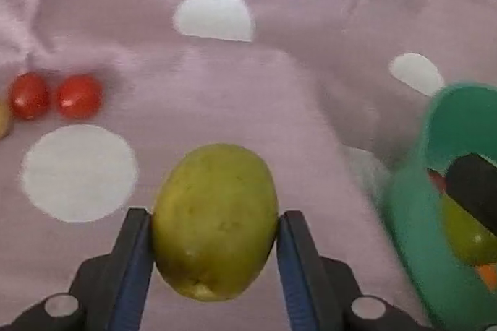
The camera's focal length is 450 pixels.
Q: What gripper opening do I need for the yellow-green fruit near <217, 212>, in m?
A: 0.032 m
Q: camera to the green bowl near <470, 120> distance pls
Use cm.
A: 29.0 cm
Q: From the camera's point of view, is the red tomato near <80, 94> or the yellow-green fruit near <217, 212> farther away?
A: The red tomato
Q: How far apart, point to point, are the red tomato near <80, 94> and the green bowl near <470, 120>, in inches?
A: 10.7 in
